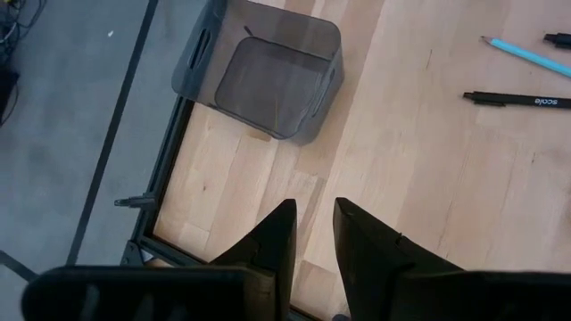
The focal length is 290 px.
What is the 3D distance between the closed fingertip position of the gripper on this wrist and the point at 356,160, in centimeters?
25.9

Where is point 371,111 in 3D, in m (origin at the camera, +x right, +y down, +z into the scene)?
(0.104, -0.065, 0.358)

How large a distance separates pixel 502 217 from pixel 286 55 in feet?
1.067

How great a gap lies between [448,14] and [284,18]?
19.6 centimetres

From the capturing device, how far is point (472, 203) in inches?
12.12

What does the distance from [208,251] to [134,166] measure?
1413 millimetres

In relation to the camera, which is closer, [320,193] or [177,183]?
[320,193]

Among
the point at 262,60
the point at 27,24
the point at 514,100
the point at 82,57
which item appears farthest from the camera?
the point at 27,24

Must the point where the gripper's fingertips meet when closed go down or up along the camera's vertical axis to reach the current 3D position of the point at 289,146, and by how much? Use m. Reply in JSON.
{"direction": "up", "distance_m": 0.041}

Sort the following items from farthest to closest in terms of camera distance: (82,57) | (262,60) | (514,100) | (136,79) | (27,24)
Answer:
(27,24), (82,57), (136,79), (262,60), (514,100)

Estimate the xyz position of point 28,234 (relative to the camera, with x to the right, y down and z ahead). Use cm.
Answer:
(-166.8, 45.7, 184.0)

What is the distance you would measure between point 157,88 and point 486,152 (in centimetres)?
167.2

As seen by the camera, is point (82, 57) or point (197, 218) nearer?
point (197, 218)

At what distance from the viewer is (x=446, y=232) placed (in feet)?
1.025

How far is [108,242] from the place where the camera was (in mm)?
1606

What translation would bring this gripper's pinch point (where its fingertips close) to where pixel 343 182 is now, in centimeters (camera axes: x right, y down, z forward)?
(5.9, 0.5, 24.8)

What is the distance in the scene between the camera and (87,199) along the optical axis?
66.89 inches

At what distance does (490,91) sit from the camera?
1.035 feet

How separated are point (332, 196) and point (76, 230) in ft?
6.274

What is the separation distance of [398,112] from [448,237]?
5.97 inches

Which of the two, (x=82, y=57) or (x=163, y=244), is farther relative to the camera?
(x=82, y=57)

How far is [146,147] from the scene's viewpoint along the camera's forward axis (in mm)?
1591

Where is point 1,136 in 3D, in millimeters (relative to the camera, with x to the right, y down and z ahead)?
(-2070, -190, 2067)

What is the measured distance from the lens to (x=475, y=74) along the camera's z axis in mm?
323

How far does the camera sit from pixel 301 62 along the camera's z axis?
39.9 centimetres

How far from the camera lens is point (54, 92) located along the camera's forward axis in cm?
193.4

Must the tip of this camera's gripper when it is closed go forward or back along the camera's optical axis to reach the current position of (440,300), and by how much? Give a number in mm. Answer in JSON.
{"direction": "back", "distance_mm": 68}
